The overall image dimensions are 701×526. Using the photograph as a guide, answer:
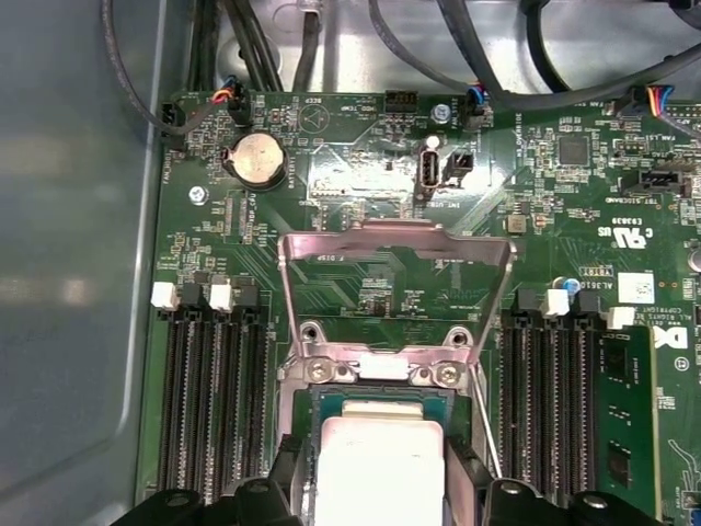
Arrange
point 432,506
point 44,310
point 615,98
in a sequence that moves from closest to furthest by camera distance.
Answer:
point 44,310
point 432,506
point 615,98

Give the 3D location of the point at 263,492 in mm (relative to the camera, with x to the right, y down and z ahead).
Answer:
(-20, 51, 98)

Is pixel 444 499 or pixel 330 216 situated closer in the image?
pixel 444 499

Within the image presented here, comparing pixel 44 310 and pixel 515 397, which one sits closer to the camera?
pixel 44 310

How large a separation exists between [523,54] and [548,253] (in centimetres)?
9.0

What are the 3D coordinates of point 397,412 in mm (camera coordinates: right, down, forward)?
(16, 51, 152)

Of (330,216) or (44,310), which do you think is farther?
(330,216)

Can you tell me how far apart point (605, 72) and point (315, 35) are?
0.13 m

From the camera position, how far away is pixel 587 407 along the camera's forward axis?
0.15m

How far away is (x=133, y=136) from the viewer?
155 mm

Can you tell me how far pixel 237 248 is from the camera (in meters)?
0.17

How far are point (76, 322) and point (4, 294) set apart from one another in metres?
0.03

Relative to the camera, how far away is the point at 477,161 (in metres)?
0.17

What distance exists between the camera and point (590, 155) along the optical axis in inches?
6.61

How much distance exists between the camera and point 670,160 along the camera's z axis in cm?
16.6

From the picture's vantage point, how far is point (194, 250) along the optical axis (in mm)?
169

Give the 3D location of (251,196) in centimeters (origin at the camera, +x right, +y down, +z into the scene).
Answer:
(-3.9, -2.8, 17.0)

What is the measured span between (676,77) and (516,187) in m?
0.08

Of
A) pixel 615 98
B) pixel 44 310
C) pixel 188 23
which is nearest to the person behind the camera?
pixel 44 310

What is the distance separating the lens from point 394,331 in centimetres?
16.3

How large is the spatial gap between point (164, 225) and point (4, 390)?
0.270 feet

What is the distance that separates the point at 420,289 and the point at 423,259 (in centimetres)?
1.2

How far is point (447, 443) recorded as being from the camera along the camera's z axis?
14.4cm
